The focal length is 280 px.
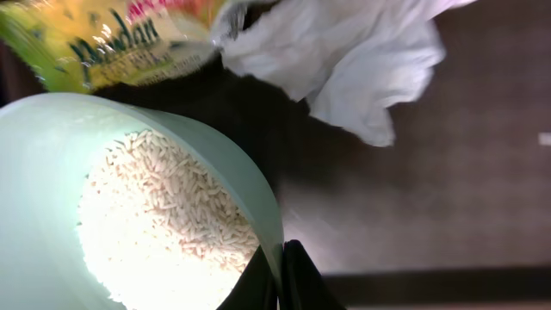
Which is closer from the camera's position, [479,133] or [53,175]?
[53,175]

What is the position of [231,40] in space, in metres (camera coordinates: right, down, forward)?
(-0.020, -0.049, 0.118)

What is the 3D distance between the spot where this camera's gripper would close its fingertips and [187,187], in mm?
45

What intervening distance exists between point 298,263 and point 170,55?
0.107 m

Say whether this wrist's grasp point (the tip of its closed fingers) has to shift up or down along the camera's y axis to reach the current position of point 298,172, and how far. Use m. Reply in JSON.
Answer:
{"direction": "up", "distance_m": 0.025}

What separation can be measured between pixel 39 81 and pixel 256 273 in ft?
0.503

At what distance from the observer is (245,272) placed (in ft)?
0.228

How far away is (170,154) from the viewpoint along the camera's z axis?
11.3cm

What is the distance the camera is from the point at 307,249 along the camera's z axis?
0.483ft

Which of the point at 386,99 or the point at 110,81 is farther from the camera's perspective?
the point at 110,81

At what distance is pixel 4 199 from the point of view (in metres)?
0.106

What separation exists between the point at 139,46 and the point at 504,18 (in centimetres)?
16.8

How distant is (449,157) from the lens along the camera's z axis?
0.136 meters

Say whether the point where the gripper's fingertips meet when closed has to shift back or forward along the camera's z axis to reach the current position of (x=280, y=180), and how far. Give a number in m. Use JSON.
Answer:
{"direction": "forward", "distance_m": 0.048}

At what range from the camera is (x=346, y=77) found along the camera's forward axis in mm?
111

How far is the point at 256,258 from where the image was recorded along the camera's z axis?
0.252ft

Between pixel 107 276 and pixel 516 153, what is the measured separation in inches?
7.80

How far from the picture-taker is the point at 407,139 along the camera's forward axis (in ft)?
0.447

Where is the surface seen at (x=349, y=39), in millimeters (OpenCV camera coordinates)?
(29, -46, 111)

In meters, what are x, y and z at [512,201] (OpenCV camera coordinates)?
(0.117, 0.023, 0.137)

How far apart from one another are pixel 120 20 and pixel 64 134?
6.0 centimetres

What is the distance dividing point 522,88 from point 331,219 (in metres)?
0.109

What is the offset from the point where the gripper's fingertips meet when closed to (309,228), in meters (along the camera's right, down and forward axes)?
(0.017, 0.004, 0.050)

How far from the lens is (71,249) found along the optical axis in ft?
0.391

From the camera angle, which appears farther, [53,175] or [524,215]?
[524,215]
